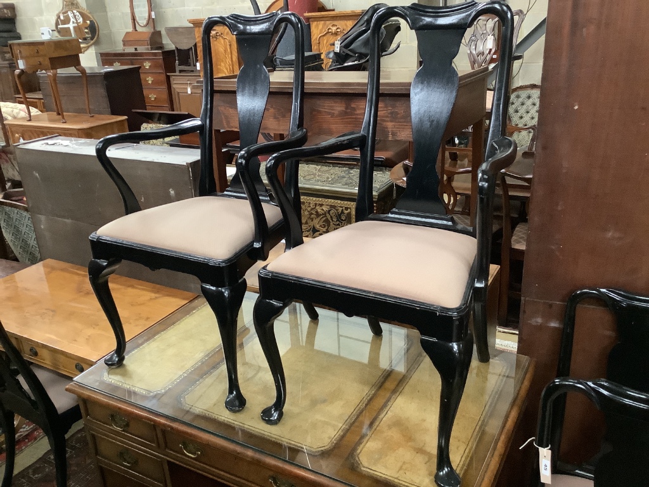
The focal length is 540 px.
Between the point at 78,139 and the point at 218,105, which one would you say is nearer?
the point at 218,105

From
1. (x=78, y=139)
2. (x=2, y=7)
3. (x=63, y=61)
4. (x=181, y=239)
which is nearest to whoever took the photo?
(x=181, y=239)

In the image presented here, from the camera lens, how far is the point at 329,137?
355 centimetres

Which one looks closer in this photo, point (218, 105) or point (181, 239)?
point (181, 239)

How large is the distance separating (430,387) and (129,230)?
898 mm

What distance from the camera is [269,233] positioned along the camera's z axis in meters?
1.38

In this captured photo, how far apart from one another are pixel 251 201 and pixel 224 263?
0.52 ft

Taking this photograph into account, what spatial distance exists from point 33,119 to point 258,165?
3.50 m

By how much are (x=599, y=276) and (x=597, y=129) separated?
0.34 metres

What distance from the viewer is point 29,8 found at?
21.8 ft

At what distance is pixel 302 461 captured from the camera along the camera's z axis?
1.21 metres

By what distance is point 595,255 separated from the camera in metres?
1.24

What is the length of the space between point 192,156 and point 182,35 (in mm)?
3901

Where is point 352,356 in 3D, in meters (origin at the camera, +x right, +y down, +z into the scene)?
(0.08, 0.34, 1.61)

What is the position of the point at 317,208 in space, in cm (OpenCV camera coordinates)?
(-3, -16, 256)

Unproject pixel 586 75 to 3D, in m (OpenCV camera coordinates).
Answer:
(0.56, -0.36, 1.14)

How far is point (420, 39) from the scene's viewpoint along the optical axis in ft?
4.42

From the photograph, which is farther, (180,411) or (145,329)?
(145,329)

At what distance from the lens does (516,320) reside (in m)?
2.64

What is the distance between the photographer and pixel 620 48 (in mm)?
1095

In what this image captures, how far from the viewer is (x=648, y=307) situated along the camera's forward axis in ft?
3.84

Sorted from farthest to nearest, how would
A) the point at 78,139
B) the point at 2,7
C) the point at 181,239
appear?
the point at 2,7 > the point at 78,139 > the point at 181,239

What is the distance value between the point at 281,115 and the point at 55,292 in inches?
49.2
